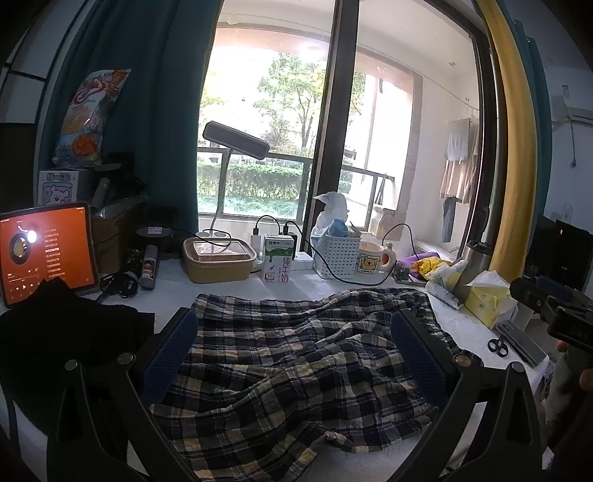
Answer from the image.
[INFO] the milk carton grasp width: 6.2 centimetres
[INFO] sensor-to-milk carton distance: 49.9 centimetres
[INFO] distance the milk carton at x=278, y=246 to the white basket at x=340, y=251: 16.0 centimetres
